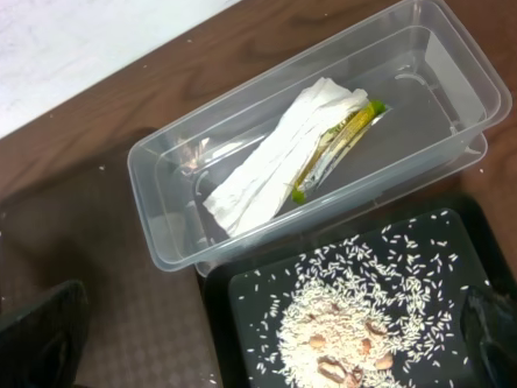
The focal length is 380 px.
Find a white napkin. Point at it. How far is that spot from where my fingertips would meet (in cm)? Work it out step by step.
Where the fingertips would meet: pixel (269, 315), depth ≈ 9.5 cm
White napkin: pixel (243, 202), depth ≈ 40.9 cm
Ahead = object depth - fingertip depth = 40.9 - 9.5 = 31.4 cm
Right of the fingertips ≈ -2.8 cm
Down from the fingertips ≈ -0.7 cm
Straight-line distance = √(ahead² + right² + down²) = √(31.4² + (-2.8)² + (-0.7)²) = 31.5 cm
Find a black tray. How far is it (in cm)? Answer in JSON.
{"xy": [231, 311], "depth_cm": 40.1}
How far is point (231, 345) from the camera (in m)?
0.390
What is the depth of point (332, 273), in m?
0.380
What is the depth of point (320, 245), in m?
0.390
